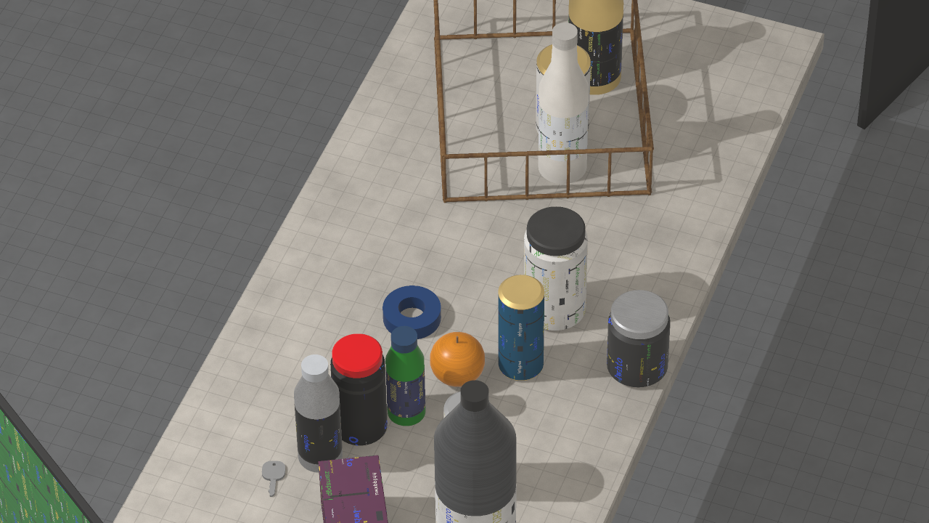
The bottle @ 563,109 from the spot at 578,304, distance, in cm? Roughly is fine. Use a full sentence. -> As the crow flies, the bottle @ 563,109 to the spot at 578,304 is 25 cm.
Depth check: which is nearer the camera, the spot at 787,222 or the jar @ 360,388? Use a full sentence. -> Comparing the spot at 787,222 and the jar @ 360,388, the smaller distance from the camera belongs to the jar @ 360,388.
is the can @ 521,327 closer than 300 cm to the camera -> no
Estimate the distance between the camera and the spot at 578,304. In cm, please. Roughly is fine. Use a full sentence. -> Seen from the camera, the spot at 578,304 lies at a depth of 410 cm.
